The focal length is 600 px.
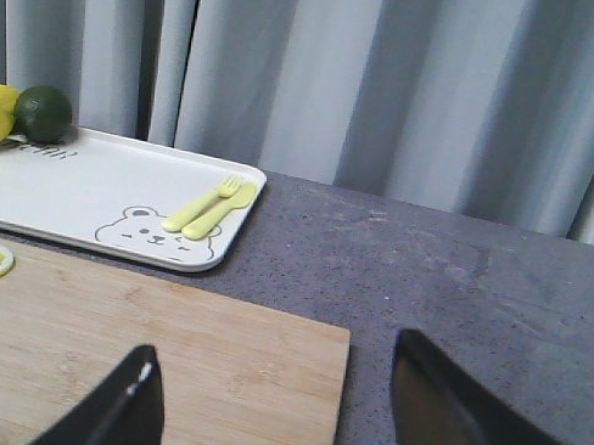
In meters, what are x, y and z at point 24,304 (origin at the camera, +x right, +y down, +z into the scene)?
(-0.197, 0.060, 0.429)

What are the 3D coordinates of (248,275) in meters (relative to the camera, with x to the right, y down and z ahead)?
(-0.045, 0.049, 0.553)

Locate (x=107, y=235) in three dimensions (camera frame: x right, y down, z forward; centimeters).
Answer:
(-18.0, 1.2, 56.2)

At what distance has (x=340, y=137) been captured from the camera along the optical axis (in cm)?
77.8

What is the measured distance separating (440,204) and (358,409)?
436 millimetres

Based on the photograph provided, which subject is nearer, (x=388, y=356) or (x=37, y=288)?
(x=37, y=288)

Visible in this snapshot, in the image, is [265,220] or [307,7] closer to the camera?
[265,220]

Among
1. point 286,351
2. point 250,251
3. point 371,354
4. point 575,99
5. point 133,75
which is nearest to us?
point 286,351

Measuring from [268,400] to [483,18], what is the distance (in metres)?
0.524

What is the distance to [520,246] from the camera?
2.386ft

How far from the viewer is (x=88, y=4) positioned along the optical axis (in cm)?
76.4

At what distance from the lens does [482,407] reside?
85 millimetres

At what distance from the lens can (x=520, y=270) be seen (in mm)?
667

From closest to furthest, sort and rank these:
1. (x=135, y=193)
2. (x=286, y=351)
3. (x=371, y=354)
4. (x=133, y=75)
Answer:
(x=286, y=351)
(x=371, y=354)
(x=135, y=193)
(x=133, y=75)

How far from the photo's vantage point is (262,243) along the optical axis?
0.614m

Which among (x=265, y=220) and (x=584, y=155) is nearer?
(x=265, y=220)

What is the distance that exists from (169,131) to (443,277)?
412 mm

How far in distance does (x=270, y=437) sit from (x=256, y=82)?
545mm

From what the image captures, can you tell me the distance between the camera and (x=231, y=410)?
0.376m

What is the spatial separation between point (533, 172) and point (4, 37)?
0.743 meters

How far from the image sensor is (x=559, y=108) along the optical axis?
74.7 centimetres

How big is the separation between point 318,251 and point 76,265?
246 millimetres

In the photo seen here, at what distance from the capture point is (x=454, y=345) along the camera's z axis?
1.691 ft
